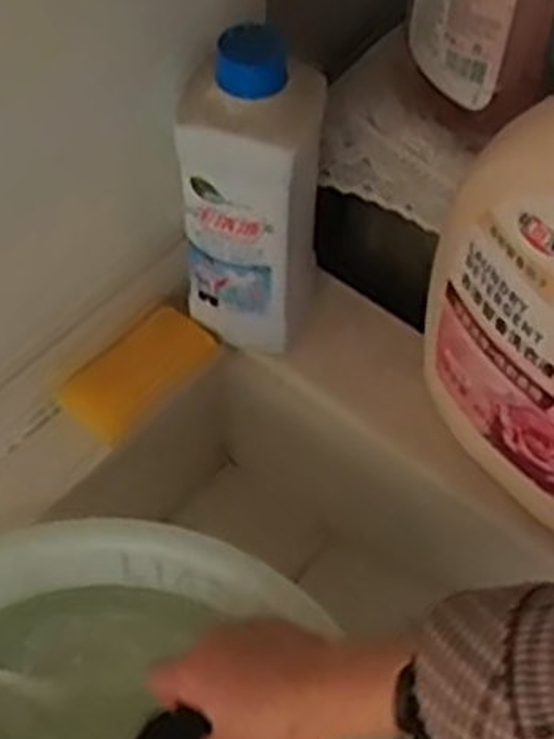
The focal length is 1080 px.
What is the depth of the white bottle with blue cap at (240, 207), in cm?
64.5
